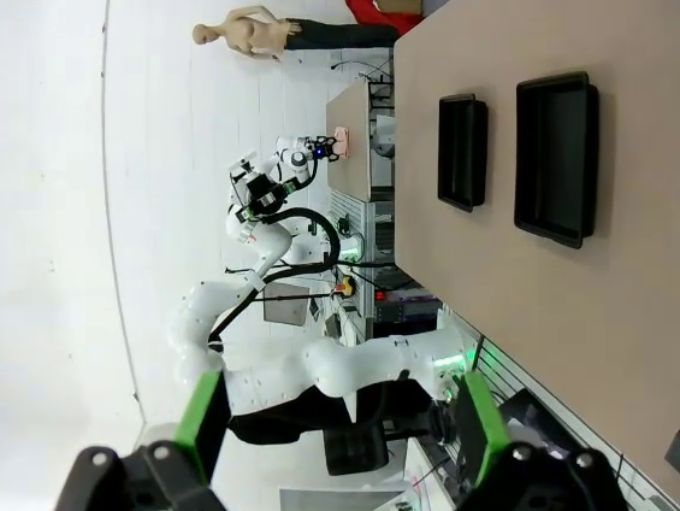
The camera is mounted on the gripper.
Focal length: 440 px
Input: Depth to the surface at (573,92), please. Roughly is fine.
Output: Approximately 0.43 meters.
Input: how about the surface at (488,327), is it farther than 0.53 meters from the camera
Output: Yes.
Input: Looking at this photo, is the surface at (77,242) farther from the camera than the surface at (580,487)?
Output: Yes.
